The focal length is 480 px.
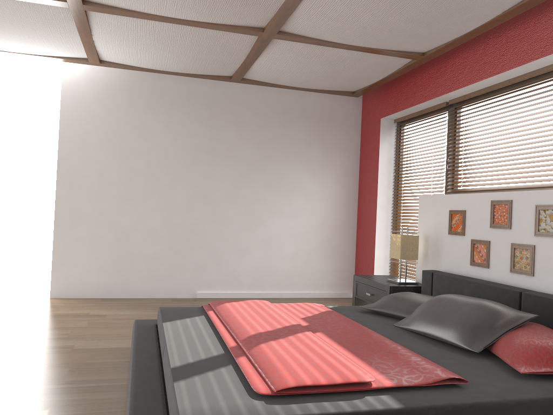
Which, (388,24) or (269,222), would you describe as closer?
(388,24)

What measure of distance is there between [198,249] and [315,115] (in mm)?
2087

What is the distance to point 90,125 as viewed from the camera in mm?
5033

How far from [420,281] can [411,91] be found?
189cm

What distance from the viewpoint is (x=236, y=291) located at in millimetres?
5445

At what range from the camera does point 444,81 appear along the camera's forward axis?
426 centimetres

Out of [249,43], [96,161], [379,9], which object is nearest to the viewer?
[379,9]

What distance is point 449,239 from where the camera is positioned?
12.9 ft

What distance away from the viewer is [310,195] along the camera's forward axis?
5.69m

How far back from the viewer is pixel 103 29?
3.79m

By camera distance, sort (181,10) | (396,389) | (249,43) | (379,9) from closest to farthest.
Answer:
1. (396,389)
2. (379,9)
3. (181,10)
4. (249,43)

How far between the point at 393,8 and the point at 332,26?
0.52 meters

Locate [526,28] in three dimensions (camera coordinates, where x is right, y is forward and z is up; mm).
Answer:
(1756, 3367, 1258)

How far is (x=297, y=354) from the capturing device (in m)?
2.09

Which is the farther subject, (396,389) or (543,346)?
(543,346)

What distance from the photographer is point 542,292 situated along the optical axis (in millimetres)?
2997

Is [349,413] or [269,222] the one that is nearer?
[349,413]

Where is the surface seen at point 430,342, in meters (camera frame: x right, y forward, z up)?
(0.84, 2.61, -0.74)

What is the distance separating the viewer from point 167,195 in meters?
5.24

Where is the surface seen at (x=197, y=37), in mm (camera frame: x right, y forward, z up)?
(-630, 3815, 1357)

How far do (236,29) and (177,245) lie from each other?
99.1 inches

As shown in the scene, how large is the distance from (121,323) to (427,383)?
2.86 meters

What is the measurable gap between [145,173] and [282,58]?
1989mm
